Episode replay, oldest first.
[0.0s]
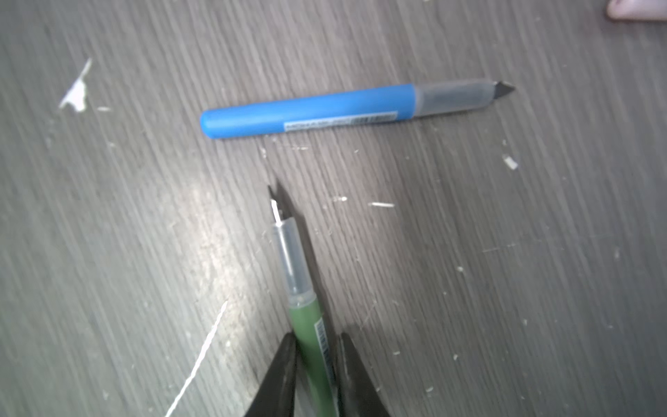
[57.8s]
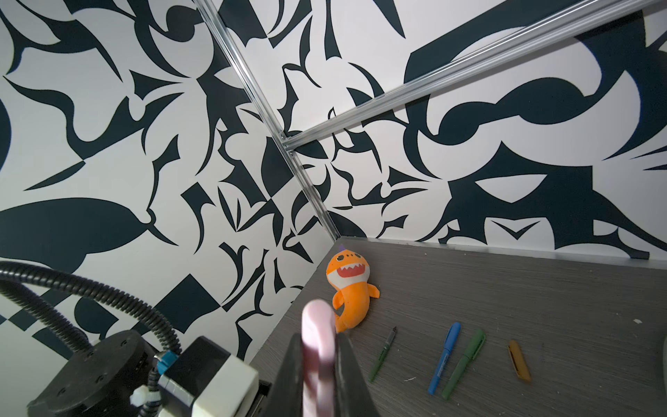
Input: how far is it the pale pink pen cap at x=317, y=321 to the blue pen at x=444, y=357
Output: Around 48.2 cm.
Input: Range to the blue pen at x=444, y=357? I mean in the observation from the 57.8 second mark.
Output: Around 44.1 cm.
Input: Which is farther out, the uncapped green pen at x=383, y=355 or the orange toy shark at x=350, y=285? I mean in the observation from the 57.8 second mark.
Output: The orange toy shark is more distant.
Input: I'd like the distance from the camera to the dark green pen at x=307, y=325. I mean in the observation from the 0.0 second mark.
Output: It's 8.9 cm away.
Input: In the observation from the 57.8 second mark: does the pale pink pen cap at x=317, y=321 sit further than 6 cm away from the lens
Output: yes
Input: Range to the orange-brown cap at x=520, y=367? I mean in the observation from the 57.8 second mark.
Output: Estimated at 37.7 cm.
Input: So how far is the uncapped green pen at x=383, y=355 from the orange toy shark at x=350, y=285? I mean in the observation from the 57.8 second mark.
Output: About 16.8 cm apart.
